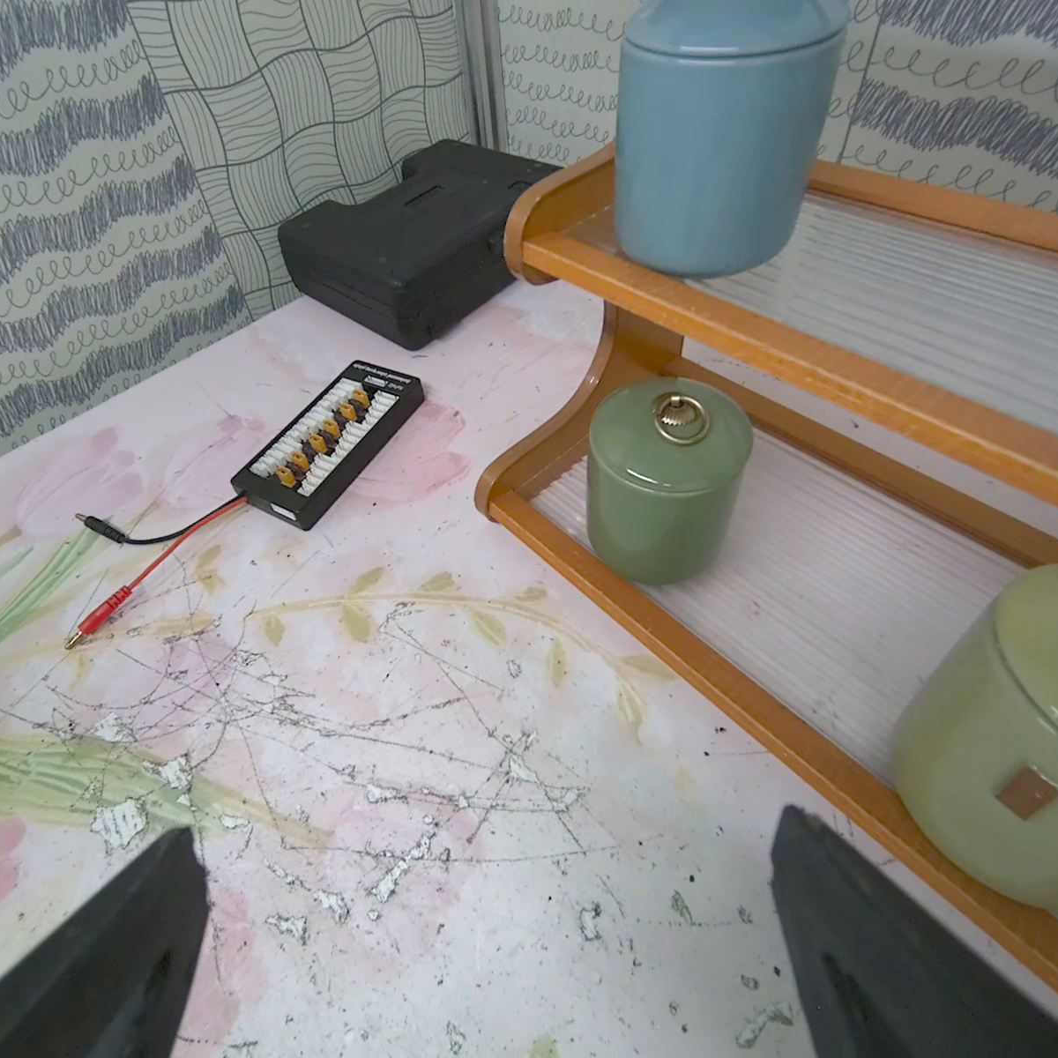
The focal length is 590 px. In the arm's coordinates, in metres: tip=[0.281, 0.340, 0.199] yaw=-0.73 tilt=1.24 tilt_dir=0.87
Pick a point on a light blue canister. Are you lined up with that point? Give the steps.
Light blue canister: pixel (730, 68)
Where the gripper would land, going straight down: (528, 1018)
Offset right in the picture: about 0.083 m
Offset up in the picture: about 0.200 m
Picture right, in the arm's axes = (cos(yaw), sin(yaw)) = (cos(-0.73), sin(-0.73)) = (0.745, -0.667)
Picture up, in the arm's axes = (-sin(yaw), cos(yaw)) = (0.667, 0.745)
Move = offset right * picture right + offset up * picture up = 0.083 * (0.745, -0.667) + 0.200 * (0.667, 0.745) = (0.195, 0.094) m
Target = tip + move = (0.281, 0.340) + (0.195, 0.094) = (0.476, 0.434) m
Length of the move = sqrt(0.195^2 + 0.094^2) = 0.216 m
Lined up (within 0.02 m)? 0.216 >= 0.02, so no
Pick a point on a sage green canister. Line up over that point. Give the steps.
Sage green canister: pixel (671, 431)
Where the gripper would land, going straight down: (528, 1018)
Offset right in the picture: about 0.077 m
Offset up in the picture: about 0.181 m
Picture right, in the arm's axes = (cos(yaw), sin(yaw)) = (cos(-0.73), sin(-0.73)) = (0.745, -0.667)
Picture up, in the arm's axes = (-sin(yaw), cos(yaw)) = (0.667, 0.745)
Move = offset right * picture right + offset up * picture up = 0.077 * (0.745, -0.667) + 0.181 * (0.667, 0.745) = (0.178, 0.083) m
Target = tip + move = (0.281, 0.340) + (0.178, 0.083) = (0.459, 0.423) m
Length of the move = sqrt(0.178^2 + 0.083^2) = 0.196 m
Lined up to begin with (within 0.02 m)? 0.196 >= 0.02, so no
